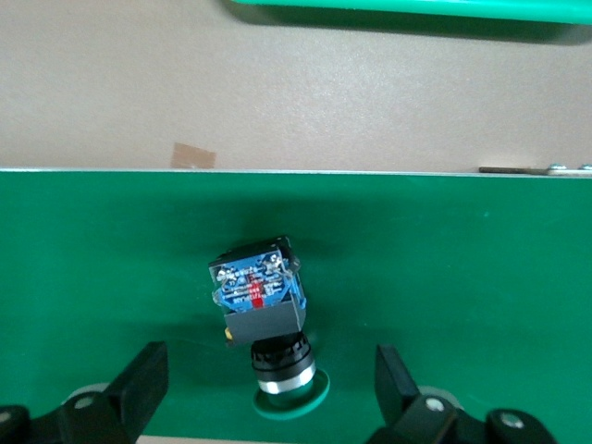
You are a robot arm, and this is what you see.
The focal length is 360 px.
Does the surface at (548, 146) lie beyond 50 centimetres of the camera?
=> No
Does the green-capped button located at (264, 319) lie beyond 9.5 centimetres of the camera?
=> Yes
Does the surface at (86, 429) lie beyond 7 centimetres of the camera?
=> Yes
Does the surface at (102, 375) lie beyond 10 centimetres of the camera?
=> Yes
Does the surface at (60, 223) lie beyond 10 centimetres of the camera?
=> Yes
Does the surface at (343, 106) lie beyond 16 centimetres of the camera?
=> Yes
